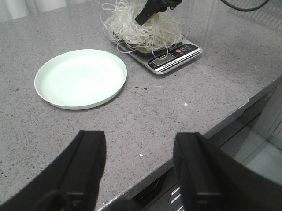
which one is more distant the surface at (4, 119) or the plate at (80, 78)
The plate at (80, 78).
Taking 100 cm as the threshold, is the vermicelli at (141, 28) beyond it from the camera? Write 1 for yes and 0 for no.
0
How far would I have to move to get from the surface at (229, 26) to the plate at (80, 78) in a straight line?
46.6 cm.
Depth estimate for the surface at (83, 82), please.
45.0 cm.
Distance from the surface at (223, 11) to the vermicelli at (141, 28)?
40.5 cm.
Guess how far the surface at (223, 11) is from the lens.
72.0 cm.
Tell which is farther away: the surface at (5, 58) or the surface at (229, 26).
The surface at (229, 26).
